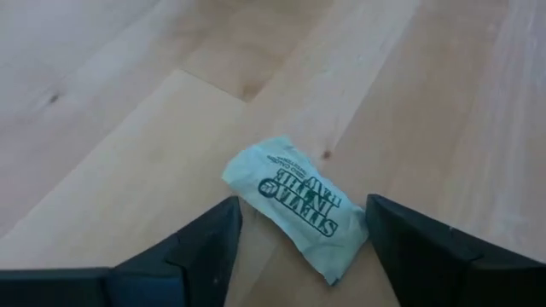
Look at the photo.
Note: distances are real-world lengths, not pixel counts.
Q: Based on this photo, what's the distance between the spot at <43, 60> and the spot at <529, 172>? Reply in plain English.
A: The spot at <43, 60> and the spot at <529, 172> are 20.4 centimeters apart.
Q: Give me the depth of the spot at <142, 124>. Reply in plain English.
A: From the lens, the spot at <142, 124> is about 10.9 centimeters away.
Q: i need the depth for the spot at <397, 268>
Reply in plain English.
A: The depth of the spot at <397, 268> is 8.4 centimeters.
